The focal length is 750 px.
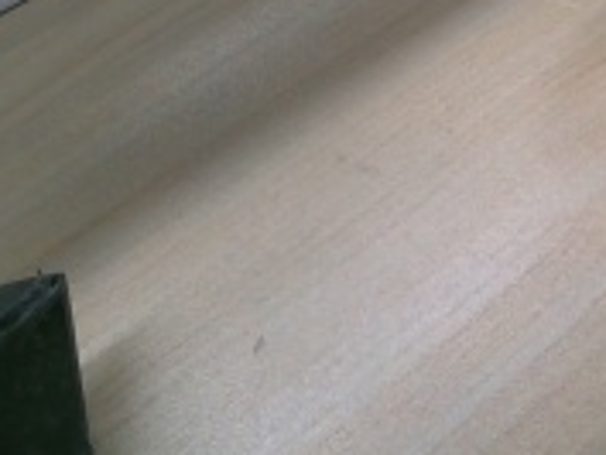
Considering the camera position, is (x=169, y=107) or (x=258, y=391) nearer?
(x=258, y=391)

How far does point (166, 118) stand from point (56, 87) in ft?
0.064

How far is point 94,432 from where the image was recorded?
0.097 m

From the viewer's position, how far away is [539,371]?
96mm

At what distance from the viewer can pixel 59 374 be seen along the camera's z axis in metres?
0.080

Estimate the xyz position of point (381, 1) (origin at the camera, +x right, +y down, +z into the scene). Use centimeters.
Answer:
(1.4, -3.9, 13.0)

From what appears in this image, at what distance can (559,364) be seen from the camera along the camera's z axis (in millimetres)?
96

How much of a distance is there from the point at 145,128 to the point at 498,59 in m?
0.058

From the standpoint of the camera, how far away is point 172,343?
0.102m

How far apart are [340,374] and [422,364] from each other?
11 mm

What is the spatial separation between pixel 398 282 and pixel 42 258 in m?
0.051

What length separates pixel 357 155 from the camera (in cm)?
11.4

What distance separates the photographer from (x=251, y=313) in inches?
4.06

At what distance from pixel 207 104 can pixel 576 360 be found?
6.9 cm

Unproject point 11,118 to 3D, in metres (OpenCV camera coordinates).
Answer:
(-0.046, -0.017, 0.122)

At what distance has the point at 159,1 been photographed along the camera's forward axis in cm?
13.3

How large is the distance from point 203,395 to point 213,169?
0.035 m

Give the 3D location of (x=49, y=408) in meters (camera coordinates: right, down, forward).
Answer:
(-0.026, 0.019, 0.078)

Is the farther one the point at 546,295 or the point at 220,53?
the point at 220,53

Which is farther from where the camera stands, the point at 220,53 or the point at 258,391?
the point at 220,53

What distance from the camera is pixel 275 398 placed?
0.097m
